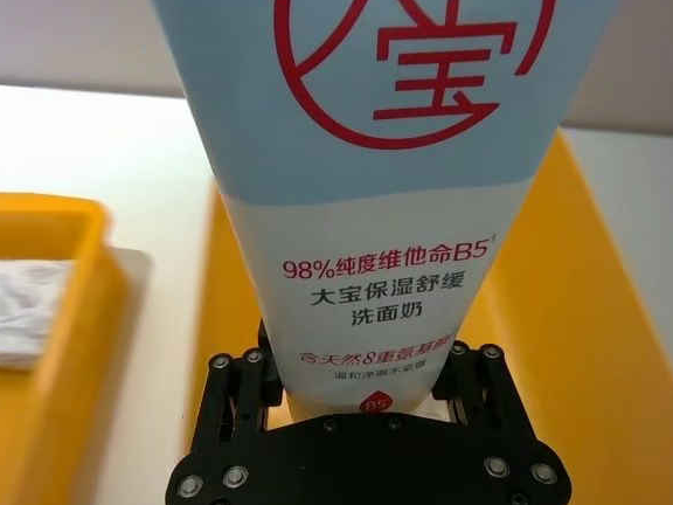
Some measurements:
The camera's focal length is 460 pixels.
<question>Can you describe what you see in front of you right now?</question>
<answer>My black gripper is holding a pale-blue and white squeeze tube with red and dark Chinese lettering, above a yellow-orange bin. Another bin of a similar colour, with something whitish inside, is on the left, and both stand on a white surface.</answer>
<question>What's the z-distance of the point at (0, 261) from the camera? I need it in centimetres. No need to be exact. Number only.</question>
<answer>29</answer>
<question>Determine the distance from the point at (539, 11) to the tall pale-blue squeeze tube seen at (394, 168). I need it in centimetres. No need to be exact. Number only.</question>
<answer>3</answer>
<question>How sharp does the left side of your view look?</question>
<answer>Rather blurry.</answer>
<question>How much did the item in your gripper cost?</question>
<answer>I can't tell what it cost from this photo.</answer>
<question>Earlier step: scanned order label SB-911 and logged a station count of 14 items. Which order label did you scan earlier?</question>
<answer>The order label I scanned was SB-911.</answer>
